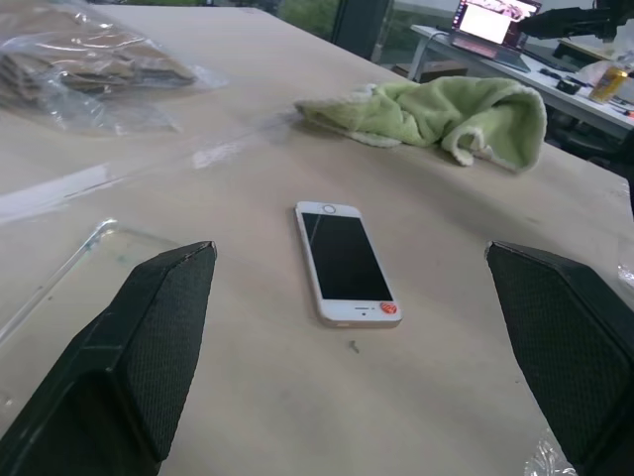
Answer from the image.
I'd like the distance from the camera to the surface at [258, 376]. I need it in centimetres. Roughly 18.9 cm
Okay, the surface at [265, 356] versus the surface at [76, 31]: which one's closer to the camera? The surface at [265, 356]
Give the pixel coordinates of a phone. [344, 260]
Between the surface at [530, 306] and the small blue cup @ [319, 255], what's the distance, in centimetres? No small blue cup in view, so I can't say.
